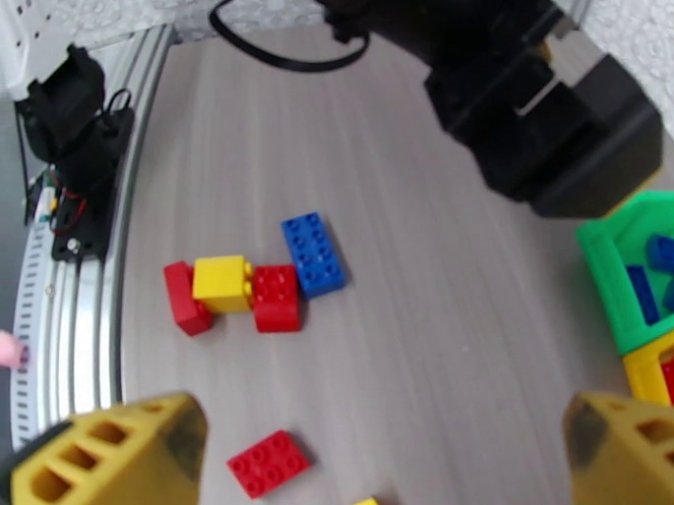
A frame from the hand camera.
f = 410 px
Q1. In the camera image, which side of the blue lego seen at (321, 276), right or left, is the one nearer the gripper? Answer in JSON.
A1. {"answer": "right"}

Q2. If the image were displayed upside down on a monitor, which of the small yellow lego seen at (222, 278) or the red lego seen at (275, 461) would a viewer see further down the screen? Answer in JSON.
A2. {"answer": "the small yellow lego"}

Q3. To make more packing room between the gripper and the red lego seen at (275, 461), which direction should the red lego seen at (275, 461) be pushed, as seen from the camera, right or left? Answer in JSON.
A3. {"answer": "left"}

